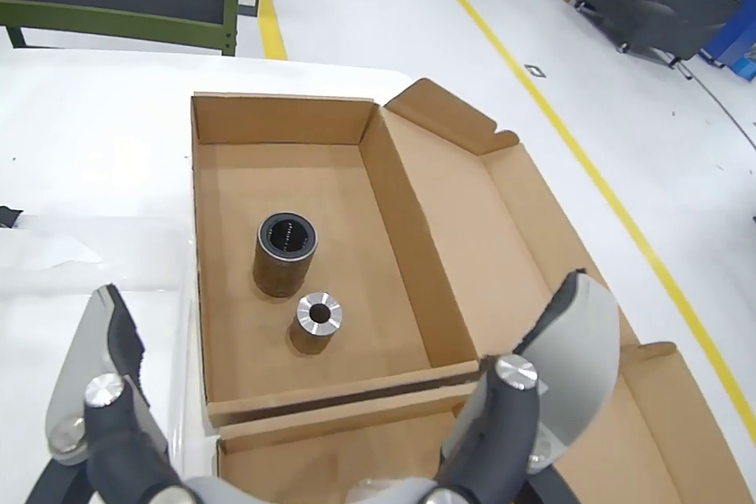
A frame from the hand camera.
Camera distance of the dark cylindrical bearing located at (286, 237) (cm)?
About 33.0 cm.

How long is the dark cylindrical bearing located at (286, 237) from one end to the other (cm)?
7.9 cm.

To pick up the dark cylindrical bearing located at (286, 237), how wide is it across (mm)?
Close to 46 mm.

